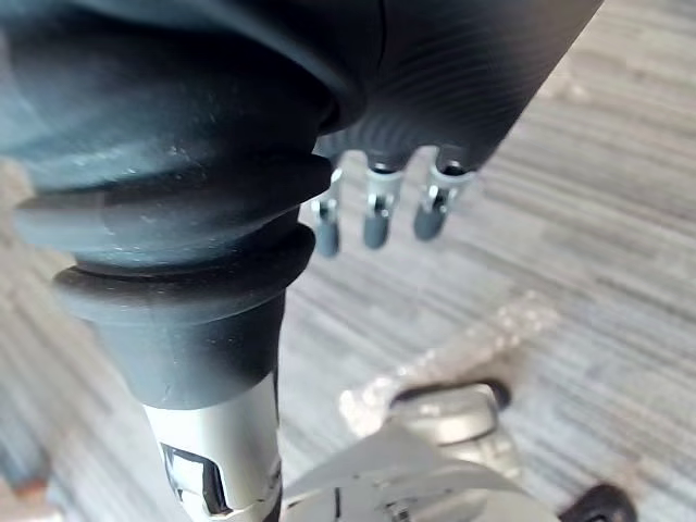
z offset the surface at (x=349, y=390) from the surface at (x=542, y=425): 10.5 cm
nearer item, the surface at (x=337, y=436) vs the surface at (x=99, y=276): The surface at (x=99, y=276)
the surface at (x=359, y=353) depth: 62.1 cm
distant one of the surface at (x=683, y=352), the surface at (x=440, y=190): The surface at (x=683, y=352)
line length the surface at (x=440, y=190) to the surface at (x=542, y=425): 53.8 cm
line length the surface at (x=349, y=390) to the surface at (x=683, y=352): 51.7 cm
